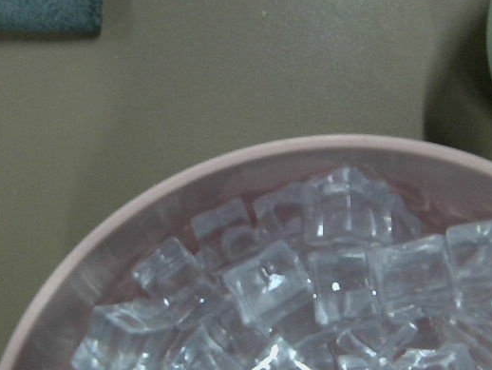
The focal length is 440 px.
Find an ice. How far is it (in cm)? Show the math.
Pixel: (127, 339)
Endpoints: (89, 329), (162, 361)
Apparent size = √((162 - 89)² + (361 - 329)²) = 80 px
True size ≈ 2.9 cm
Distance from the camera = focal length × true size / apparent size = 440 × 2.9 / 80 = 15.9 cm
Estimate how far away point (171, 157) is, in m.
0.213
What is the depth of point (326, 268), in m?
0.146
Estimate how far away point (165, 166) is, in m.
0.214
